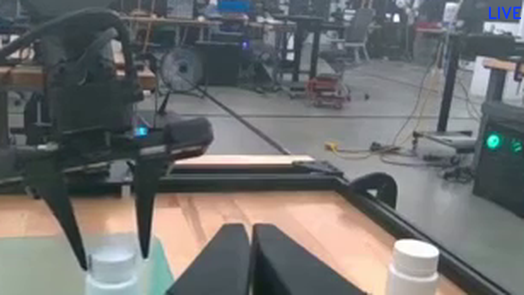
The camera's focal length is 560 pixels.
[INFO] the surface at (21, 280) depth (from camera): 1.4 ft.
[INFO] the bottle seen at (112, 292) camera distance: 1.3 ft.
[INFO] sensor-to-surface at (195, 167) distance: 2.7 ft.
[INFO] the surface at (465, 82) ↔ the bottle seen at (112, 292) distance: 17.0 ft.
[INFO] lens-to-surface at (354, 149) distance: 13.8 ft.
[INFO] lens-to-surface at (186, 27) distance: 16.1 ft.
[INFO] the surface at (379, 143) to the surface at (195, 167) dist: 11.8 ft.
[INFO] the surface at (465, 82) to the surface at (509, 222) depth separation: 5.8 ft.
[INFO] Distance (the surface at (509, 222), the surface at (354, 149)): 3.9 ft.
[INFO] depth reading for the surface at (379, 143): 14.1 ft.
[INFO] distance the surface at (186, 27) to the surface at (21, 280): 15.2 ft.
